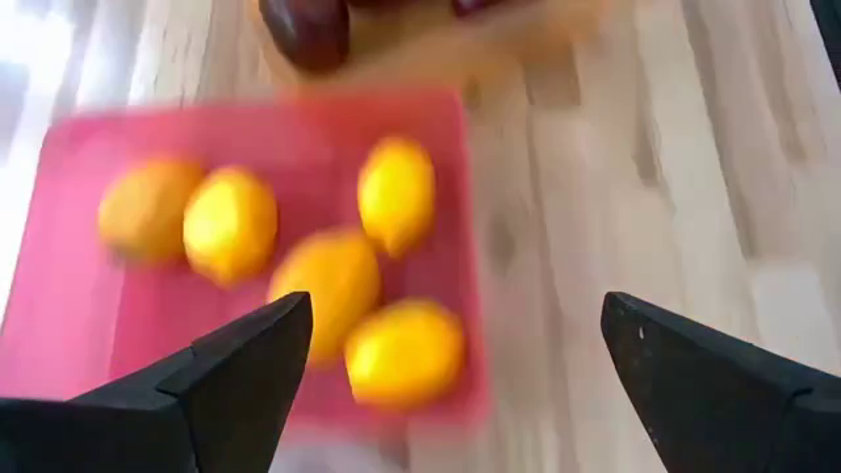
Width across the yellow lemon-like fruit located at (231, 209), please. 0.056 metres.
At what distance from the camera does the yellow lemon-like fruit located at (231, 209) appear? 0.255 metres.
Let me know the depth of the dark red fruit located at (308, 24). 0.277 metres.
